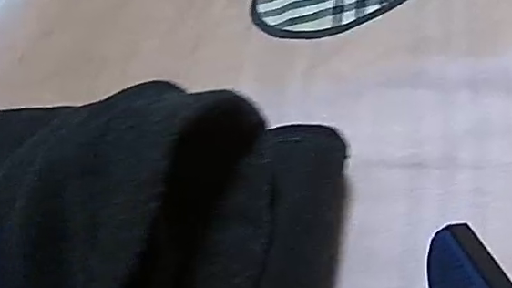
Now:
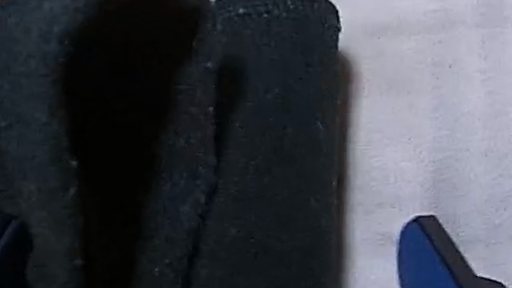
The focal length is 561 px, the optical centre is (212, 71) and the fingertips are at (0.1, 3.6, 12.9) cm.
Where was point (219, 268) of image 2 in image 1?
[273, 286]
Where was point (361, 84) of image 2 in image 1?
[355, 196]
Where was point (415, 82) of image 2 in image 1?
[392, 197]
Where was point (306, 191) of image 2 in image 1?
[318, 255]
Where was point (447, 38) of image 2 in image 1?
[416, 173]
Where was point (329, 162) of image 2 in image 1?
[330, 241]
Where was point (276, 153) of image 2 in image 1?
[303, 234]
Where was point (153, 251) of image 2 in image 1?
[224, 266]
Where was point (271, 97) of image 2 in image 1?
[304, 193]
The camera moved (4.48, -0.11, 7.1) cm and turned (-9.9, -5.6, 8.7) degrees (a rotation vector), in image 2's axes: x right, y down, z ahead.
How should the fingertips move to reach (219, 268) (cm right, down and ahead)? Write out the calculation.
In image 1: (273, 286)
Lens distortion: large, but it has little effect on this depth
With the camera's turn undone = (273, 286) rotated by (9.9, 5.6, -8.7) degrees = (349, 169)
Disparity in x = 349 − 219 = 130 px
Pixels from centre = 349 − 212 = 137 px
Depth = (focal length × move right − pixels from centre × move ahead) ÷ disparity = (561 × 4.48 − 137 × 7.1) ÷ 130 = (2513.28 − 972.7) ÷ 130 = 1540.58 ÷ 130 = 11.9 cm
Right of the camera ≈ 0.1 cm
Down from the camera ≈ 4.3 cm
Offset = (right, down, depth) − fingertips = (0.1, 4.3, 11.9) − (0.1, 3.6, 12.9) = (0.0, 0.7, -1.0) cm
If I closed now, would that point be between the fingertips? yes
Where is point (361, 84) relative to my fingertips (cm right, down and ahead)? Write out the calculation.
In image 1: (355, 196)
Lens distortion: too large to triangulate
Depth by eye ≈ 14.0 cm
Right of the camera = (x − centre x) × depth ÷ focal length = (361 − 212) × 14.0 ÷ 561 = 3.7 cm
Down from the camera = (y − centre y) × depth ÷ focal length = (84 − 71) × 14.0 ÷ 561 = 0.3 cm
Offset = (right, down, depth) − fingertips = (3.7, 0.3, 14.0) − (0.1, 3.6, 12.9) = (3.6, -3.3, 1.1) cm
If I closed now, would that point be between the fingertips? no
